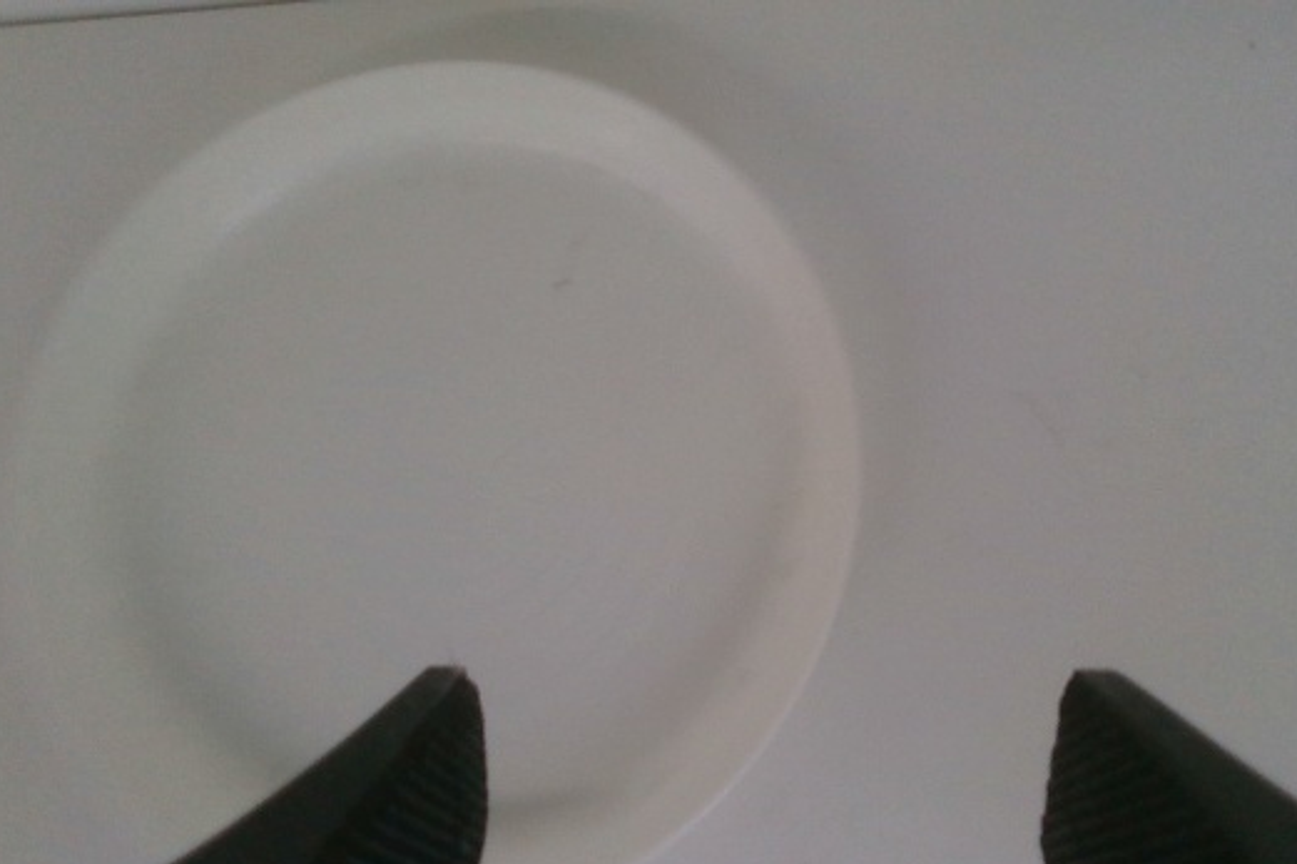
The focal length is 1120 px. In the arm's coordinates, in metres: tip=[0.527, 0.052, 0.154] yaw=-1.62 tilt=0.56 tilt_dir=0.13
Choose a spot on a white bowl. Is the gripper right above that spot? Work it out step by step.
White bowl: pixel (444, 474)
Spot straight below the gripper: (800, 708)
Gap right in the picture: about -0.082 m
Gap up in the picture: about 0.052 m
Picture right, in the arm's axes = (cos(yaw), sin(yaw)) = (cos(-1.62), sin(-1.62)) = (-0.049, -0.999)
Picture up, in the arm's axes = (-sin(yaw), cos(yaw)) = (0.999, -0.049)
Move = gap right * picture right + gap up * picture up = -0.082 * (-0.049, -0.999) + 0.052 * (0.999, -0.049) = (0.056, 0.079) m
Goal = tip + move = (0.527, 0.052) + (0.056, 0.079) = (0.583, 0.131) m
Distance to move = sqrt(0.056^2 + 0.079^2) = 0.097 m
Lined up (within 0.02 m)? 0.097 >= 0.02, so no
